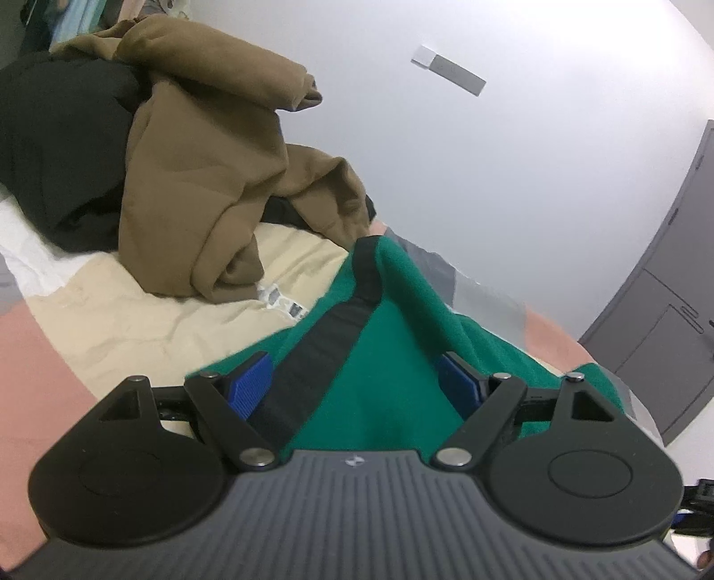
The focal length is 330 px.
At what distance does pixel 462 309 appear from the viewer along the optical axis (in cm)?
48.8

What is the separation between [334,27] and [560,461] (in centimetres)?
164.4

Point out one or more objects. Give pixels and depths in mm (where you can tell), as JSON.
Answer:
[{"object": "grey door", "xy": [660, 330]}, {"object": "black cloth", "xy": [62, 147]}, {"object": "bed cover", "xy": [134, 321], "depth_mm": 224}, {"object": "brown hoodie", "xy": [209, 179], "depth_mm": 301}, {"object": "green garment", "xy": [392, 357]}, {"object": "white wall", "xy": [513, 156], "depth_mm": 1257}]

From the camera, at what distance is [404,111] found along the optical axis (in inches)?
50.11

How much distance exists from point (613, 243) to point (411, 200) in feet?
3.524

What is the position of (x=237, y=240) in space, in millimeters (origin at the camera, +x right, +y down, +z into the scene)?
(-120, -50, 304)

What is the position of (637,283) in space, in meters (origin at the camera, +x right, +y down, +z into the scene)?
(1.457, -0.044, 1.292)

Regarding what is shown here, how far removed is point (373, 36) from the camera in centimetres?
113.4

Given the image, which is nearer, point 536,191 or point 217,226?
point 217,226

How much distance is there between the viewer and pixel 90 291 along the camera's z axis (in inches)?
8.51

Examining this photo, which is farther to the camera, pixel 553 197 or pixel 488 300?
pixel 553 197

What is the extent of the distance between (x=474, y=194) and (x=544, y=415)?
4.722ft

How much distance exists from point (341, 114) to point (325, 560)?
153.8 cm

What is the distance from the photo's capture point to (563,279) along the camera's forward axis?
1.442 metres

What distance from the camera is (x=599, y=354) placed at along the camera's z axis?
1.365 m

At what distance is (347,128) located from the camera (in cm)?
135.4

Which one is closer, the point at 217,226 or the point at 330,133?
the point at 217,226

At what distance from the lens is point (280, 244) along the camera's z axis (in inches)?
17.84
